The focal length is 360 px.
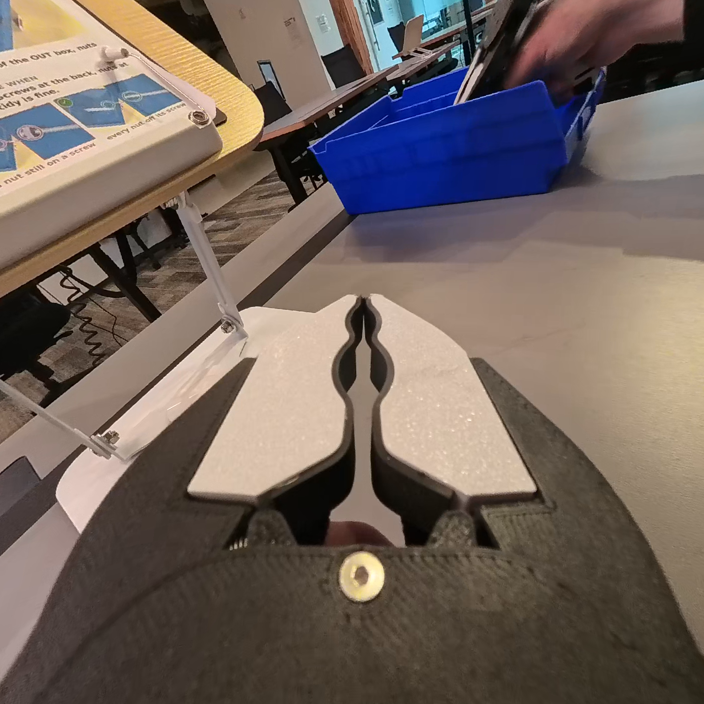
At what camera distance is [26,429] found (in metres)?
0.406

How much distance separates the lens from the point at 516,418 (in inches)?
3.05

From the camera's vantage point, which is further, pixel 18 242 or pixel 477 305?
pixel 477 305

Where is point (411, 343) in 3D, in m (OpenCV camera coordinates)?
(0.017, -0.003, 0.099)

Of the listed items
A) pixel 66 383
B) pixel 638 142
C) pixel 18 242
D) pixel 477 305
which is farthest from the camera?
pixel 66 383

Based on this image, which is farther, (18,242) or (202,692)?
(18,242)

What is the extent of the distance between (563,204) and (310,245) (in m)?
0.301

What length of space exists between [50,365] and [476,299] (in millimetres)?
3508

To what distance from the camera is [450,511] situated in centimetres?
6.4

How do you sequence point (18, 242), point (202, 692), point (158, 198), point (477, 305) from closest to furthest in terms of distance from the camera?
point (202, 692)
point (18, 242)
point (158, 198)
point (477, 305)

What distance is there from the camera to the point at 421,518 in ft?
0.237

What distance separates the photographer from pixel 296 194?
2450 mm

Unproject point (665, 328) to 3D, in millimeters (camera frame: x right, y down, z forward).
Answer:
(173, -13, 190)

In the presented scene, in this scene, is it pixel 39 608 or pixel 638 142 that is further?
pixel 638 142

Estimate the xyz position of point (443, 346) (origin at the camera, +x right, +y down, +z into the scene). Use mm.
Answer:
(26, -2, 98)

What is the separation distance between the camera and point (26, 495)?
0.315m

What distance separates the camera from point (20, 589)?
244 mm

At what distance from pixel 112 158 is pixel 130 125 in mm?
55

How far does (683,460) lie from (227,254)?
342.4 cm

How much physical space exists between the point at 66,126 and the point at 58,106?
1.7 cm

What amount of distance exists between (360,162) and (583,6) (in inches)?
9.51

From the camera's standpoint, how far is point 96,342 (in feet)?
9.213

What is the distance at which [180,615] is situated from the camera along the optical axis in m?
0.049
